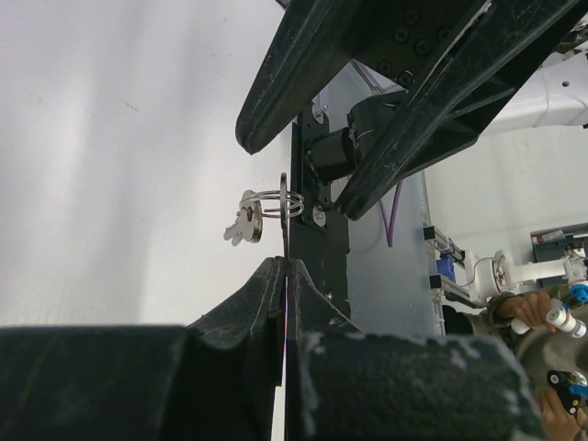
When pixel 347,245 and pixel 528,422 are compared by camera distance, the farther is pixel 347,245.
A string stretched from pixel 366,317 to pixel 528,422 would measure 538 mm.
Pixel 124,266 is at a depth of 264 mm.
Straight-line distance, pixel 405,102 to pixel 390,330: 559 mm.
